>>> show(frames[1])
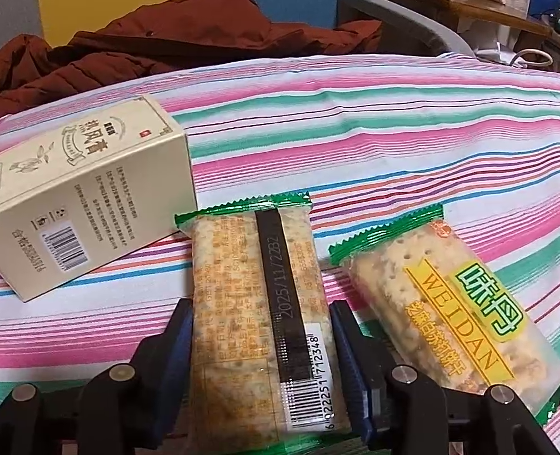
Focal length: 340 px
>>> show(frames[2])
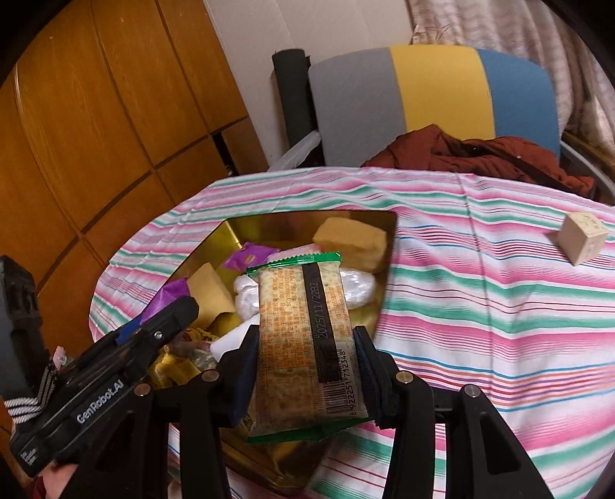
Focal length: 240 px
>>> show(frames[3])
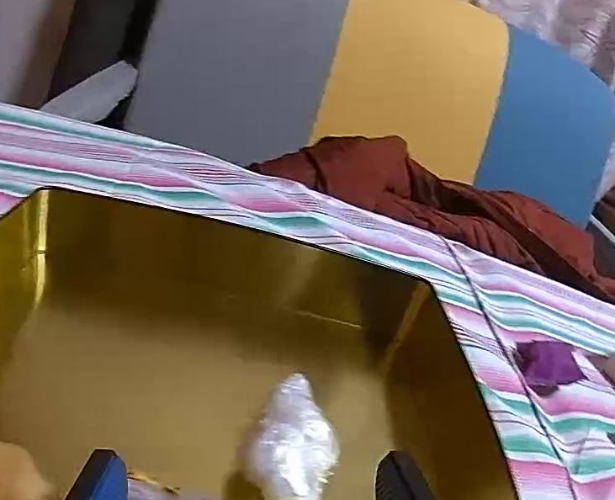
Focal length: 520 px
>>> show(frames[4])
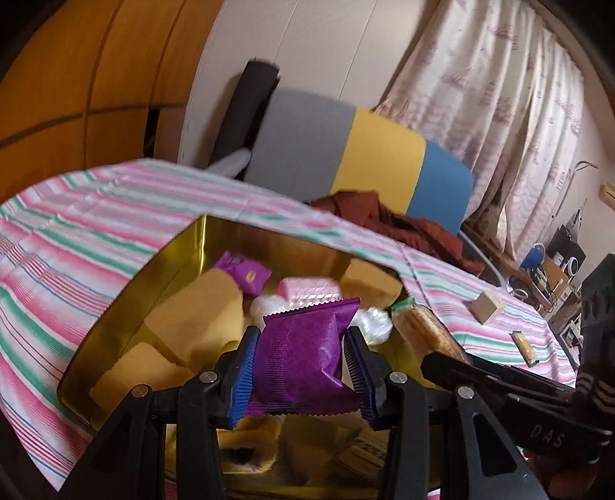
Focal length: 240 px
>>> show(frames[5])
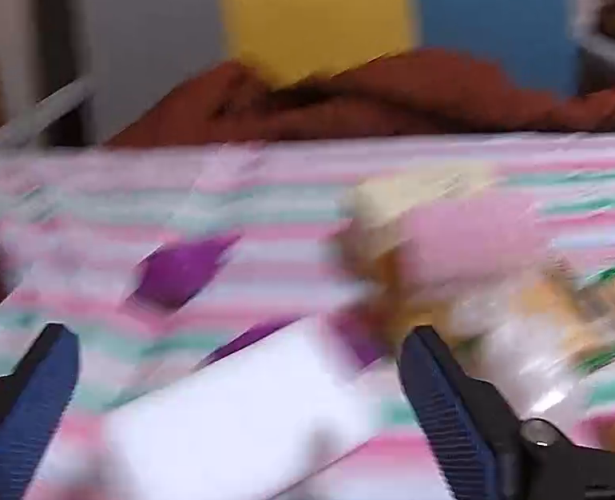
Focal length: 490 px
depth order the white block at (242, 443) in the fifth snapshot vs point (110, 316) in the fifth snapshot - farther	point (110, 316) in the fifth snapshot
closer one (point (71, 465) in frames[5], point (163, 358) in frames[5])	point (71, 465) in frames[5]
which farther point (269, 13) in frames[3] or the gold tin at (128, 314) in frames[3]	point (269, 13) in frames[3]
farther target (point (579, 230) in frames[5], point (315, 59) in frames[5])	point (315, 59) in frames[5]
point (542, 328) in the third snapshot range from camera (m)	0.467
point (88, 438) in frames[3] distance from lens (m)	0.209
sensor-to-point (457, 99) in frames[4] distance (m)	0.828
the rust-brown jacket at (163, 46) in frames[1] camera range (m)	0.346
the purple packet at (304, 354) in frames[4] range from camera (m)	0.087
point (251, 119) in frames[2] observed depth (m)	1.203
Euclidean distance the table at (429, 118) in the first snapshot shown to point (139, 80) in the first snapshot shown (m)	0.249
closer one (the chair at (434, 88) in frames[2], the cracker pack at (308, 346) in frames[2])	cracker pack
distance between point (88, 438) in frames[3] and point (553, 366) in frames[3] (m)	0.334
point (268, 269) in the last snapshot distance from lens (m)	0.316
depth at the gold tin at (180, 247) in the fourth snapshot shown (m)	0.237
